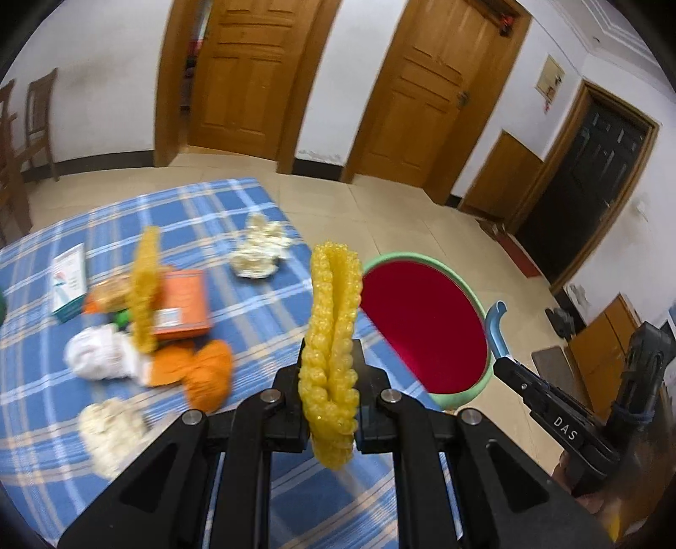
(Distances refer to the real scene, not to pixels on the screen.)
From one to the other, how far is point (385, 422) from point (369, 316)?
42.6 cm

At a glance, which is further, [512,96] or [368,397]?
[512,96]

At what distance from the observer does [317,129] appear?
1465mm

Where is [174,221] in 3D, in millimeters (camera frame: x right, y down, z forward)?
(-210, -77, 287)

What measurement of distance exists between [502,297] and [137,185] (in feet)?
7.928

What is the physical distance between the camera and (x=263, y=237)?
0.259m

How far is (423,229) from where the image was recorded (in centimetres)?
166.9

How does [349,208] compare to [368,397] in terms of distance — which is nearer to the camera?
[368,397]

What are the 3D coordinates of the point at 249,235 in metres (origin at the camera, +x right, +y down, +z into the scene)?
(-0.088, -0.045, 0.253)

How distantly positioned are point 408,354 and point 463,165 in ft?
6.246

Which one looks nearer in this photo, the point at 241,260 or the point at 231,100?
the point at 241,260

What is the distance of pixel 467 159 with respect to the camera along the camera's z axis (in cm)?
176.4

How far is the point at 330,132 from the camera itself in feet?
4.905

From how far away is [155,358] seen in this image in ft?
0.530

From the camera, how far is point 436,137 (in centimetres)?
185.1

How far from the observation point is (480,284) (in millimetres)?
1435

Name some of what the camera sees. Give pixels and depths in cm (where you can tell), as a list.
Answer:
- orange box (182, 304): 16.1 cm
- folded yellow foam net (333, 338)

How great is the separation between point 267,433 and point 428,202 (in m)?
2.245
